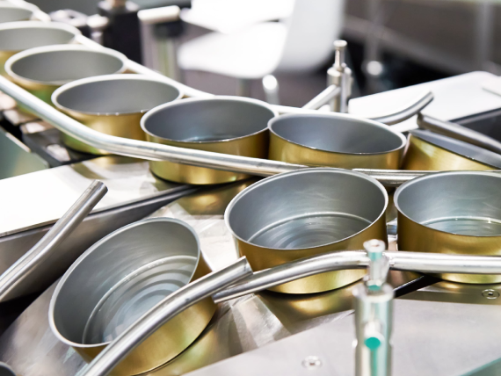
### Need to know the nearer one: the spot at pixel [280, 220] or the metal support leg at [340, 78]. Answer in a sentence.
Between the spot at pixel [280, 220] and the metal support leg at [340, 78], the one that comes first in depth is the spot at pixel [280, 220].

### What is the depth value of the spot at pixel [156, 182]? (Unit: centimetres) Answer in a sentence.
The depth of the spot at pixel [156, 182] is 64.6 centimetres.

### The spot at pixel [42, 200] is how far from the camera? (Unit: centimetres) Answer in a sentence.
The camera is separated from the spot at pixel [42, 200] by 62.4 centimetres.

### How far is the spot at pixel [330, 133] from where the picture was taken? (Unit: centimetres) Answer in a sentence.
The spot at pixel [330, 133] lies at roughly 65.4 centimetres from the camera.

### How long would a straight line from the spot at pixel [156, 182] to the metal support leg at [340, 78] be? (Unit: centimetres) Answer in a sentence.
From the spot at pixel [156, 182] to the metal support leg at [340, 78] it is 16.3 centimetres.

